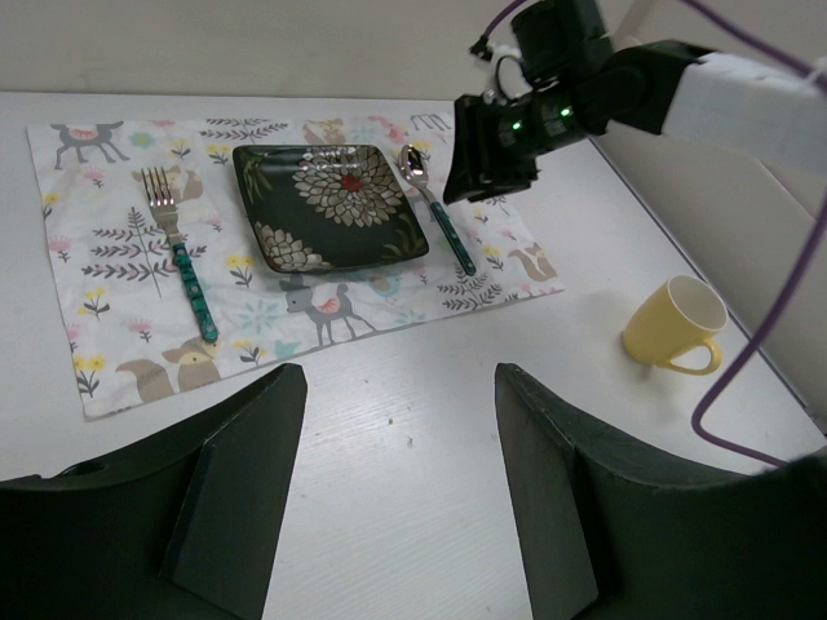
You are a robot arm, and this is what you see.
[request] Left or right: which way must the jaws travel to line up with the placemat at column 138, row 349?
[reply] left
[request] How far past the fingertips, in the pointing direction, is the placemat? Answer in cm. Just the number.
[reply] 17.6
